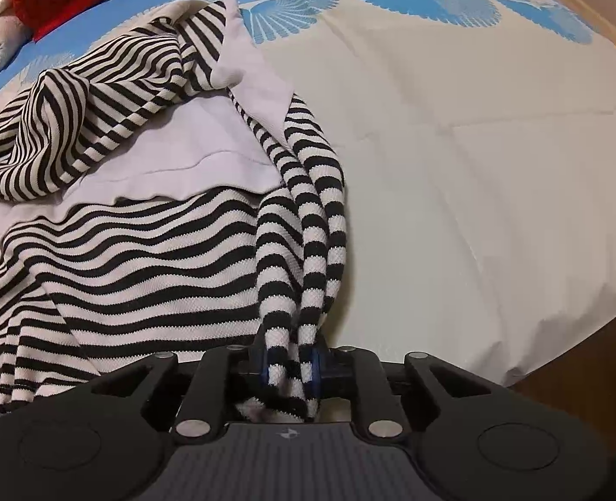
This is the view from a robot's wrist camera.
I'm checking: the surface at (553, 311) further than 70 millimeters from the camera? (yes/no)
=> yes
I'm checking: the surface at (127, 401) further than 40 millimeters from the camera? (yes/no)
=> yes
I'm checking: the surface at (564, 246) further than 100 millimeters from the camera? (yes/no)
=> yes
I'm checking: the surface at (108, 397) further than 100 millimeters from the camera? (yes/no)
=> no
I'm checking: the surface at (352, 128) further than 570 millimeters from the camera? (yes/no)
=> no
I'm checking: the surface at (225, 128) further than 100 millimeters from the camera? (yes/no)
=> yes
